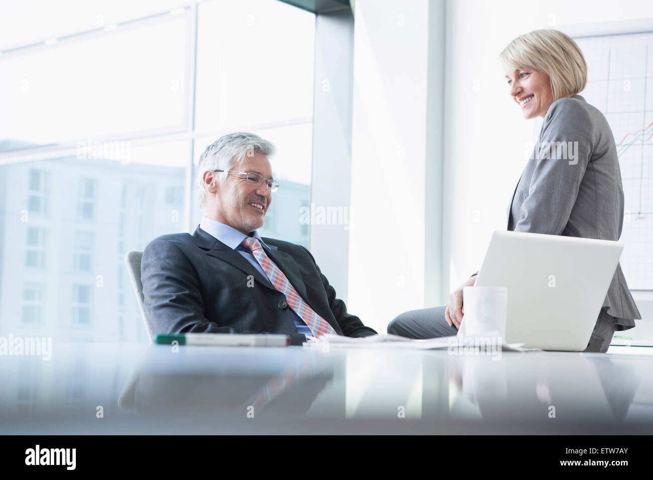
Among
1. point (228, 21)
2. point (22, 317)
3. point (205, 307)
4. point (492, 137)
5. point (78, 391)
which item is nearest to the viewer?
point (78, 391)

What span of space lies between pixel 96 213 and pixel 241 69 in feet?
12.7

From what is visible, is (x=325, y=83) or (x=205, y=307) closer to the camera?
(x=205, y=307)

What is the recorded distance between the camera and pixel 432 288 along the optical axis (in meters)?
3.23

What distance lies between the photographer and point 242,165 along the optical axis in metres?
2.09

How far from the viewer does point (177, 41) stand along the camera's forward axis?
17.3 feet

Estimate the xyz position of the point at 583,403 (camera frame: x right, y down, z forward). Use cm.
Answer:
(15, 10, 37)

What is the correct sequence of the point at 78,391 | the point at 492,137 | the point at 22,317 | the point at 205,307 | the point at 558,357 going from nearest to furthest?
1. the point at 78,391
2. the point at 558,357
3. the point at 205,307
4. the point at 492,137
5. the point at 22,317

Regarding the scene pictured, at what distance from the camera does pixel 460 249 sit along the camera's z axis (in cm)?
326

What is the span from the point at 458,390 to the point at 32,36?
20.6ft

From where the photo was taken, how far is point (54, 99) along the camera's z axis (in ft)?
21.2

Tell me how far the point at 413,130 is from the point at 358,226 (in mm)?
584

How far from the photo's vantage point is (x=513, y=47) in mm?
1937

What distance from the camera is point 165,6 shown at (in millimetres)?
4777

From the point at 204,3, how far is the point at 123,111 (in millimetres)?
2014

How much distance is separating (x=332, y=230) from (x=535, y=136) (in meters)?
1.21

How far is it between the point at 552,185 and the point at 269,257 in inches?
33.8

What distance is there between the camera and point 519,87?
6.42 ft

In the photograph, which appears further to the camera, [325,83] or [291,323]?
[325,83]

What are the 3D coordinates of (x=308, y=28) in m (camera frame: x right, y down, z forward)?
(-0.11, -1.31, 3.96)

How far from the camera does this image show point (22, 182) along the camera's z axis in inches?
297

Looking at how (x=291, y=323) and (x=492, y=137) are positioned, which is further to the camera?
(x=492, y=137)

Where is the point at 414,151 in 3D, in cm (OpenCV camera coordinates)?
(45, -45, 324)
